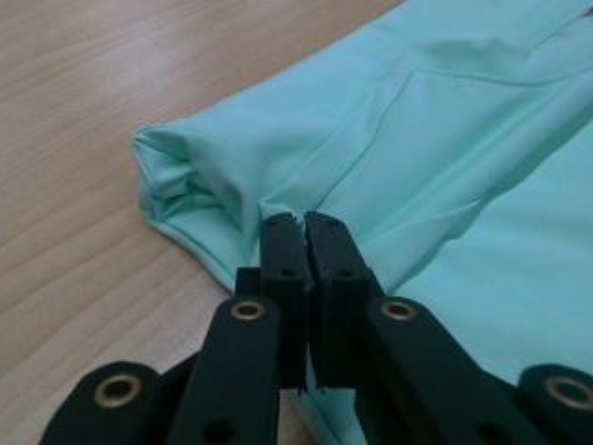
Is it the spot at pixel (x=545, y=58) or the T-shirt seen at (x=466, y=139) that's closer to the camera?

The T-shirt seen at (x=466, y=139).

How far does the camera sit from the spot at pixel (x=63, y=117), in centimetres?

~16.2 centimetres.

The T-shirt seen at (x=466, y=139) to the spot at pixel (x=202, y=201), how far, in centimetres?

~8.6 centimetres.

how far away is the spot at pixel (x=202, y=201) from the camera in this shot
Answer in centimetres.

~12.2 centimetres.

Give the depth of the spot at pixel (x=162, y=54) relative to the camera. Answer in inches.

~7.1 inches.

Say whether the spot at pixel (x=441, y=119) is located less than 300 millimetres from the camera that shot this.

Yes.

